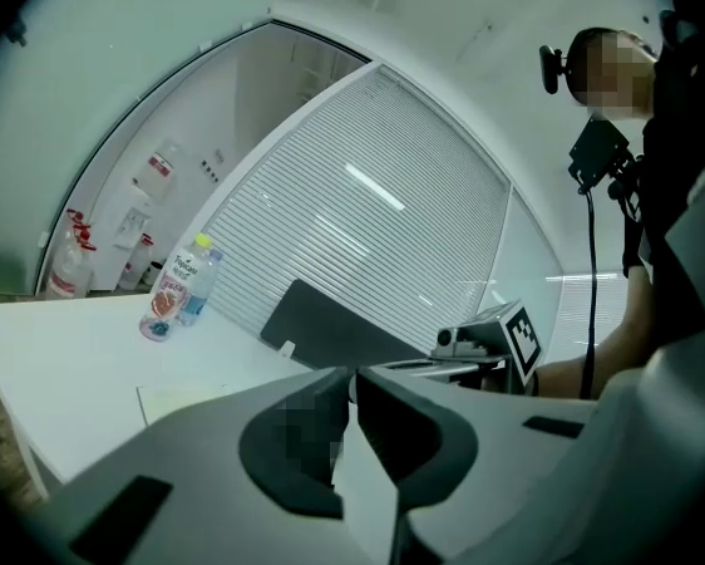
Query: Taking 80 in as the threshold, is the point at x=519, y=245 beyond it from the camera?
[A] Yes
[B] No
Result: [B]
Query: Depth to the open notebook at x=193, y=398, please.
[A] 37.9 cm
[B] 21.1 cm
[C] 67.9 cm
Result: [B]
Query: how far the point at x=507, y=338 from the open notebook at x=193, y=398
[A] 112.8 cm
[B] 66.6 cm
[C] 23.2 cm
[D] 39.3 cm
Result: [D]
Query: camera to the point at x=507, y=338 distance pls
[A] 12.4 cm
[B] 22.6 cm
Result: [A]
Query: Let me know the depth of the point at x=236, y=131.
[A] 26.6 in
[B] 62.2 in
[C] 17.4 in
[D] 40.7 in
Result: [B]
